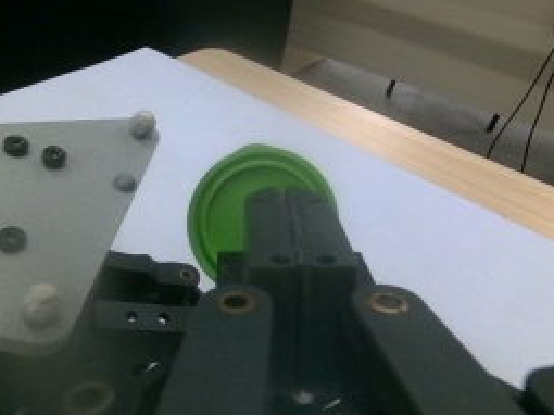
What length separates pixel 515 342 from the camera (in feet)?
0.832

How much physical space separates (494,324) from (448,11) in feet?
4.116

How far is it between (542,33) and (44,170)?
1400 millimetres

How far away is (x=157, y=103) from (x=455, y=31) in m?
1.154

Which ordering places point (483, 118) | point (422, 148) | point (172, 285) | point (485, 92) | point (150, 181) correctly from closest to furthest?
point (172, 285) → point (150, 181) → point (422, 148) → point (485, 92) → point (483, 118)

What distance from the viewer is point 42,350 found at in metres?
0.061

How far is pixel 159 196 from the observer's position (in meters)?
0.319

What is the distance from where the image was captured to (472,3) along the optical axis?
1264 mm

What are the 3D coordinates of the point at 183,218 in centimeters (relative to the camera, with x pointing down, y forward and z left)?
(0.7, 30.4, 6.1)

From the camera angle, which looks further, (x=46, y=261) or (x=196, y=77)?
(x=196, y=77)

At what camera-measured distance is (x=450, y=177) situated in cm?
40.6

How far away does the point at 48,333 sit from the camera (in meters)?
0.061

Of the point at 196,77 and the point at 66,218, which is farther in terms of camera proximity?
the point at 196,77

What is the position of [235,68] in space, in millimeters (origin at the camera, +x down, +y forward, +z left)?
(-159, 534, 48)

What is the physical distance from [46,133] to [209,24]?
0.981 m

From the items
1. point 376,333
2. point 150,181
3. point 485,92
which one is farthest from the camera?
point 485,92

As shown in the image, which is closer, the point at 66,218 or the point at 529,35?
the point at 66,218

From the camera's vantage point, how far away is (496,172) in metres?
0.413

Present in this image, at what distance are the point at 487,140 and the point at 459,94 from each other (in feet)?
0.520

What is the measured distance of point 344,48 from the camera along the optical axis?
1545 mm

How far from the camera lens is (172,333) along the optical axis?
13.5 cm

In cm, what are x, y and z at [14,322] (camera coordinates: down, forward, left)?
(1.5, 6.0, 3.5)

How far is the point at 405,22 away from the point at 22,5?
3.515ft
